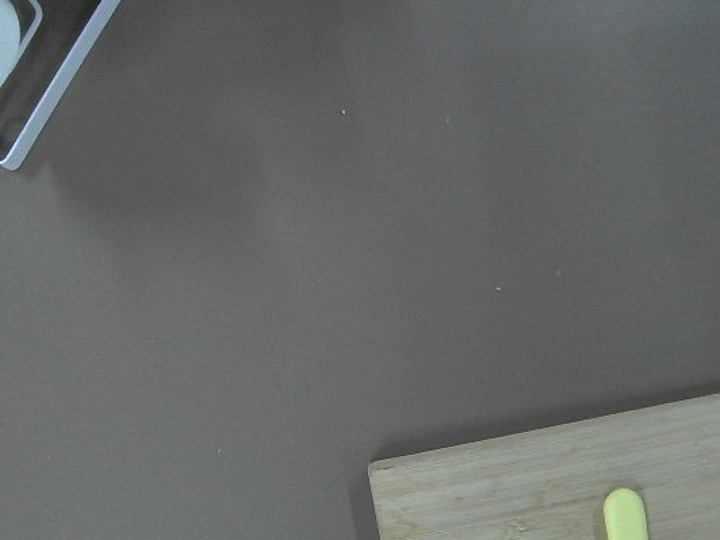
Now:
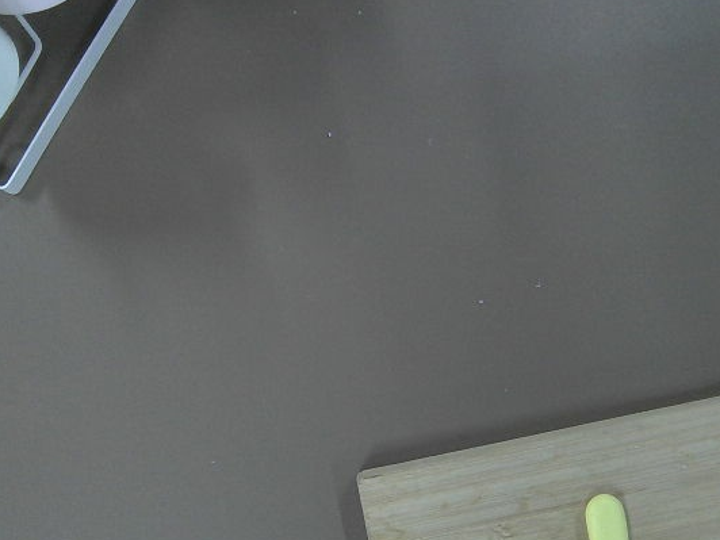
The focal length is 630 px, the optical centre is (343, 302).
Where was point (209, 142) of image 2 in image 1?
[217, 118]
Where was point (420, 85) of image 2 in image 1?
[438, 62]
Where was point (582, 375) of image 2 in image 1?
[602, 366]
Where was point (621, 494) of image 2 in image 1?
[641, 488]
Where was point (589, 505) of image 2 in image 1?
[608, 499]
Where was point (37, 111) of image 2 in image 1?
[37, 83]
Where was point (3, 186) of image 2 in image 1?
[1, 160]
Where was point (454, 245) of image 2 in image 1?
[471, 229]
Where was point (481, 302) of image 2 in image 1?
[498, 289]
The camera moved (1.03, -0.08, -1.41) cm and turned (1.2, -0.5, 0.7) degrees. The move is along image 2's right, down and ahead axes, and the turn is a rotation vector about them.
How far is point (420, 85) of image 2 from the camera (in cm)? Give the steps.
Match in image 1: (438, 62)
Lens distortion: small
Corrected for the turn = (438, 62) rotated by (-1.2, 0.5, -0.7) degrees = (440, 76)
Shift in x = 440 - 420 = 20 px
Pixels from centre = 440 - 343 = 97 px
Depth = (focal length * move right - pixels from centre * move ahead) / shift = (630 * 1.03 - 97 * (-1.41)) / 20 = (648.9 - (-136.77)) / 20 = 785.67 / 20 = 39.3 cm
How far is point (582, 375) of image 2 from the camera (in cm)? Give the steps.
Match in image 1: (602, 366)
Lens distortion: small
Corrected for the turn = (602, 366) rotated by (-1.2, 0.5, -0.7) degrees = (610, 376)
Shift in x = 610 - 582 = 28 px
Pixels from centre = 610 - 343 = 267 px
Depth = (focal length * move right - pixels from centre * move ahead) / shift = (630 * 1.03 - 267 * (-1.41)) / 28 = (648.9 - (-376.47)) / 28 = 1025.37 / 28 = 36.6 cm
